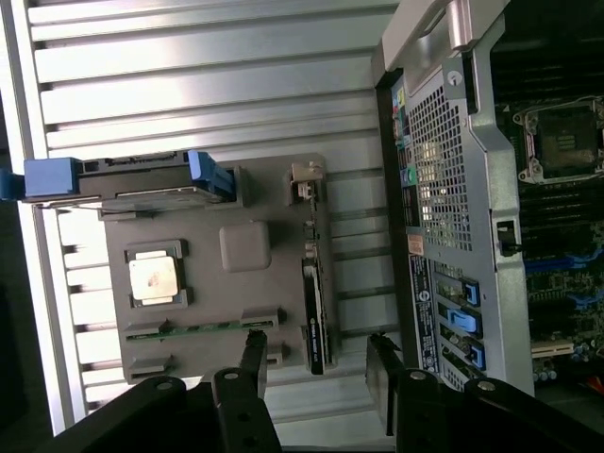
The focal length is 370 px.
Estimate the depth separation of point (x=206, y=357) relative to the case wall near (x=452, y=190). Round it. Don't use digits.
eleven centimetres
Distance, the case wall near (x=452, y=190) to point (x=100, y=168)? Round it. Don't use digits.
twenty-two centimetres
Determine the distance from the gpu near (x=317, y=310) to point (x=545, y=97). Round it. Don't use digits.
thirty centimetres
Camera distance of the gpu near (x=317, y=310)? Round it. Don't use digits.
twenty-nine centimetres
